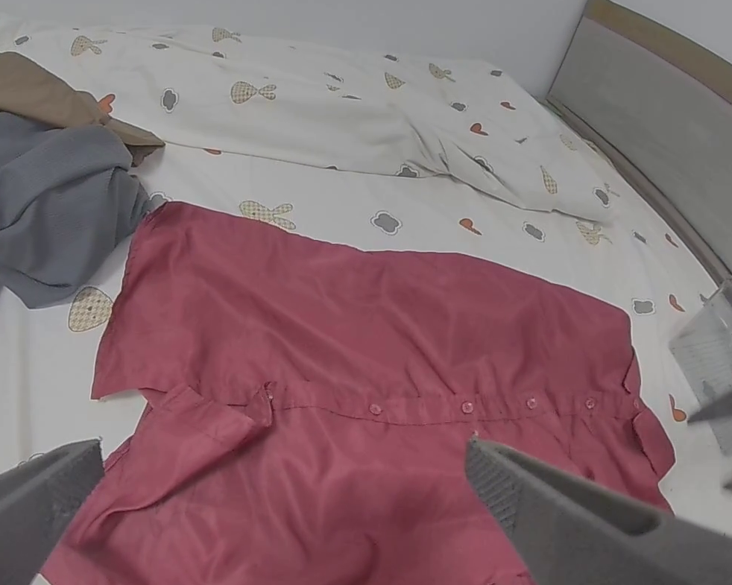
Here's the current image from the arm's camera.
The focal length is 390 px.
From the lens, the spot at pixel column 20, row 299 is about 302mm away.
In the real scene, the spot at pixel column 118, row 440 and the spot at pixel column 60, row 460 are separated by 263mm, point to point.
The spot at pixel column 575, row 451 lies at a distance from the spot at pixel column 110, row 52 of about 1017mm.
Between the spot at pixel column 110, row 52 and the spot at pixel column 575, row 451, the one more in the foreground is the spot at pixel column 575, row 451.
The spot at pixel column 60, row 460 lies at roughly 65mm from the camera.
From the camera, the spot at pixel column 413, row 174 is more distant than the spot at pixel column 156, row 151 by 139mm.
